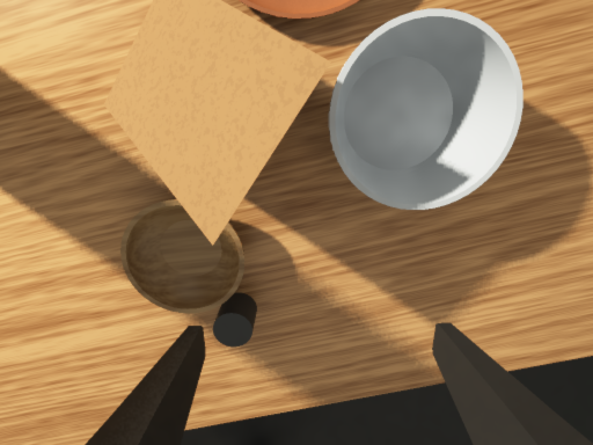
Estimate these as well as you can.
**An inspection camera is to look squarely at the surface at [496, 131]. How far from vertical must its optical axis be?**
85°

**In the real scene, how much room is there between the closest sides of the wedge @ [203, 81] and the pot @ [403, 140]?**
0.8 cm

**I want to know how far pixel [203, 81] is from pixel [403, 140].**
13.8 cm

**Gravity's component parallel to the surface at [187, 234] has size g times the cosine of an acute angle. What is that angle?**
90°

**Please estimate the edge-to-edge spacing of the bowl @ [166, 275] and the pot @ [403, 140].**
8.5 cm

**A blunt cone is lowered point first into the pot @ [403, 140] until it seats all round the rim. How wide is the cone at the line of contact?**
9.6 cm

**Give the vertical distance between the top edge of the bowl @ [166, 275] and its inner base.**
2.0 cm

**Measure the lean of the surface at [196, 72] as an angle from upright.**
49°

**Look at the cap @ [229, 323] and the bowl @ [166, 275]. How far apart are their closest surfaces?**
0.6 cm

